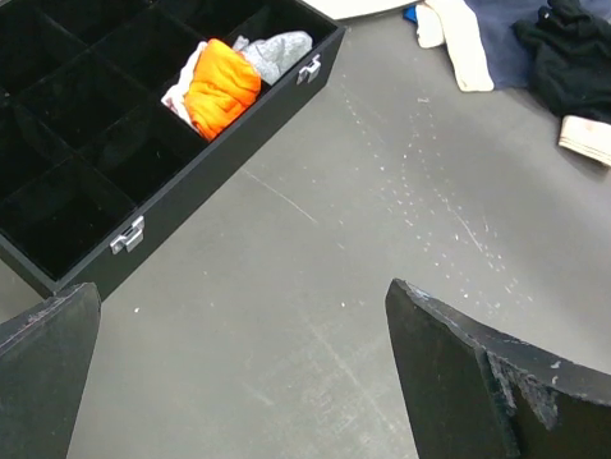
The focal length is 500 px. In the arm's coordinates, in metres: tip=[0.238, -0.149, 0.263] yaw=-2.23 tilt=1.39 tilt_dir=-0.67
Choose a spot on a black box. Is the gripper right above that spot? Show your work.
Black box: pixel (27, 115)
Where the gripper would land: (210, 426)
Gap right in the image: about -0.157 m
Gap up in the image: about 0.220 m
Image right, in the arm's axes = (cos(yaw), sin(yaw)) = (cos(-2.23), sin(-2.23)) = (-0.612, -0.790)
Image up, in the arm's axes = (-sin(yaw), cos(yaw)) = (0.790, -0.612)
Move = gap right * image right + gap up * image up = -0.157 * (-0.612, -0.790) + 0.220 * (0.790, -0.612) = (0.270, -0.011) m
New position = tip + move = (0.238, -0.149) + (0.270, -0.011) = (0.508, -0.160) m
Distance to move = sqrt(0.270^2 + (-0.011)^2) = 0.270 m
Lined up (within 0.02 m)? 0.270 >= 0.02, so no
